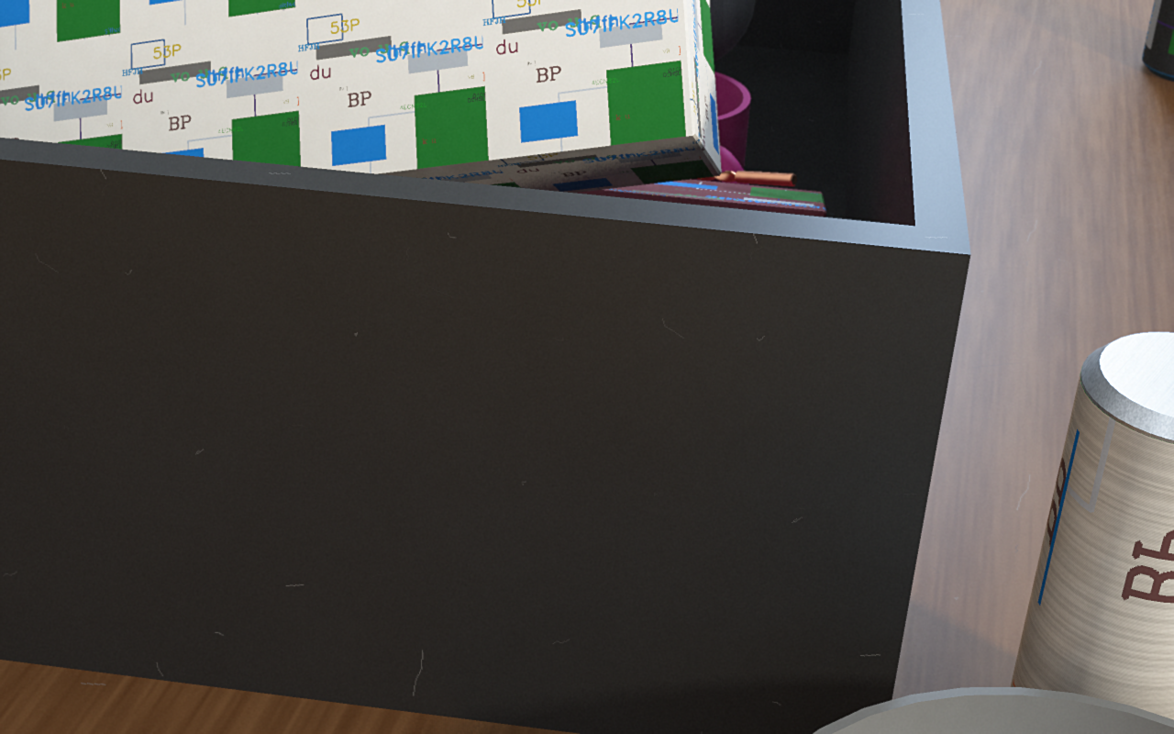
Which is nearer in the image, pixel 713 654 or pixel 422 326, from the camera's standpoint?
pixel 422 326

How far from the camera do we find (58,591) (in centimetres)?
50.6

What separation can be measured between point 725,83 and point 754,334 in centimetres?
34.2

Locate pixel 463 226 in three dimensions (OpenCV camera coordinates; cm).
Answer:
(-3.1, -3.5, 42.5)

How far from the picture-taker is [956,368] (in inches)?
27.51

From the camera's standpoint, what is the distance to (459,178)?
56.8 cm

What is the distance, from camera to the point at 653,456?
45.2 centimetres

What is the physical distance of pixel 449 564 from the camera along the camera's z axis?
0.481 meters

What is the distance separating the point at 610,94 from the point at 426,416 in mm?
141

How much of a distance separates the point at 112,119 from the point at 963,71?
566 millimetres

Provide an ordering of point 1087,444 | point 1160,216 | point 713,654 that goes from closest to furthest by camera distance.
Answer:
point 1087,444 → point 713,654 → point 1160,216

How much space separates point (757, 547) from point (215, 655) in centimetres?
16.9

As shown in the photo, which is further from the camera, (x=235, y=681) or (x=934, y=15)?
(x=934, y=15)

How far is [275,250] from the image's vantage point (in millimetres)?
436

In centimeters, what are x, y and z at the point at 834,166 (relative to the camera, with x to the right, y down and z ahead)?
(12.5, -10.1, 86.0)

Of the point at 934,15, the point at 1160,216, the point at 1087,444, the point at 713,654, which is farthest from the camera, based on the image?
the point at 1160,216

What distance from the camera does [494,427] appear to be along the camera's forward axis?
0.455 m

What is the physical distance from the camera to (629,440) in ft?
1.479

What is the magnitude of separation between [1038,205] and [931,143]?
392 mm

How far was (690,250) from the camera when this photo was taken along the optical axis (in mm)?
420

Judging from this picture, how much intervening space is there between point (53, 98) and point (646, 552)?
27.4 centimetres

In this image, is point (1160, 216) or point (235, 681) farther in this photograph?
point (1160, 216)

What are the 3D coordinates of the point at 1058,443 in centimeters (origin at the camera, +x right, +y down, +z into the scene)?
(18.1, 2.9, 65.3)
